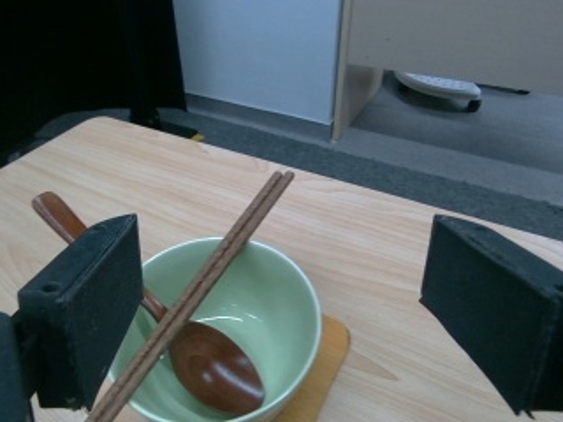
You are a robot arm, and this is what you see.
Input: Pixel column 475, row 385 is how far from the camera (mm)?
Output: Close to 253 mm.
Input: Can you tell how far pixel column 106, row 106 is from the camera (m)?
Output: Estimated at 1.493 m.
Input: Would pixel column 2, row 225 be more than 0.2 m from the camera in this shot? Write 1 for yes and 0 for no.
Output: 1
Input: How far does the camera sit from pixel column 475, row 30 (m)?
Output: Close to 1.184 m.
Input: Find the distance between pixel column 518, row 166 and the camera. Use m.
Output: Estimated at 1.469 m.
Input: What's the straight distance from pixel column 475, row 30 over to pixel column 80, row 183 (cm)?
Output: Around 122.4 cm, point to point.
